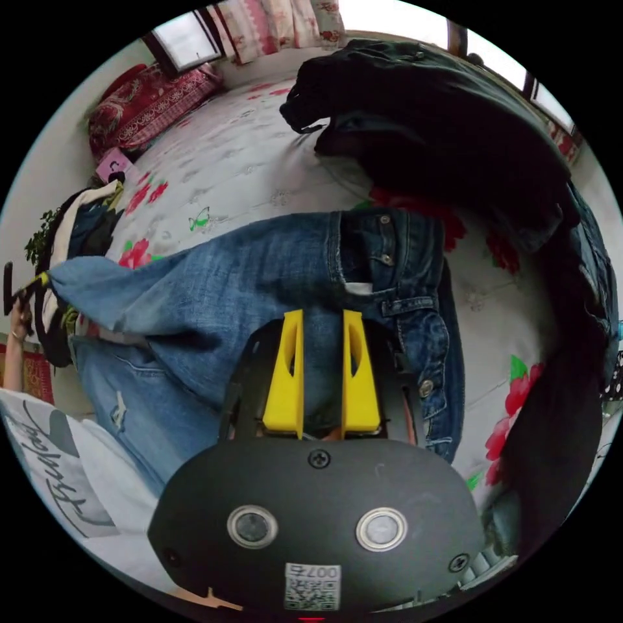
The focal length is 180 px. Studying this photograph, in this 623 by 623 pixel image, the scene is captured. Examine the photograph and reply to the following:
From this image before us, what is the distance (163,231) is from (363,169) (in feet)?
1.19

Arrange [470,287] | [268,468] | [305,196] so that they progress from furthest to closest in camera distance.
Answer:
[305,196] > [470,287] > [268,468]

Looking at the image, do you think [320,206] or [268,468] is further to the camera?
[320,206]

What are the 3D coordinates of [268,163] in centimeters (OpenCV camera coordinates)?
(-7.9, -27.3, 24.5)

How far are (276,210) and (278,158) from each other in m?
0.14

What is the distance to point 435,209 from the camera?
0.626 feet

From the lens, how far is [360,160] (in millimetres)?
203

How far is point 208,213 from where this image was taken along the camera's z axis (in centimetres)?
23.6

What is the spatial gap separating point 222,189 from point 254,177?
0.06 metres

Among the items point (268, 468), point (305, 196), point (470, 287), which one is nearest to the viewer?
point (268, 468)

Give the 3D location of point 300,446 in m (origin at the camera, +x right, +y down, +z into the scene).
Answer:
(-0.004, 0.039, 0.048)

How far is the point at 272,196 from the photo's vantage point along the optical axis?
0.22 metres

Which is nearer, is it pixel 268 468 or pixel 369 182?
pixel 268 468

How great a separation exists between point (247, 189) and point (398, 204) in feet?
0.74

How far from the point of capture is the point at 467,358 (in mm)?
154

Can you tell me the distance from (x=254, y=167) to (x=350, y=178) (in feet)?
0.57

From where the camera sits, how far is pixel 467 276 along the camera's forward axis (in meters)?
0.17

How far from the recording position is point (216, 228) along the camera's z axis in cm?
22.4

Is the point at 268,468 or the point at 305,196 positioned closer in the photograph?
the point at 268,468

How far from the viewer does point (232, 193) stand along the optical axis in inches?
9.37

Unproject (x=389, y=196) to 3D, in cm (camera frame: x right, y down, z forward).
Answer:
(10.4, -16.6, 20.2)

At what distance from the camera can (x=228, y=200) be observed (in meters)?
0.23
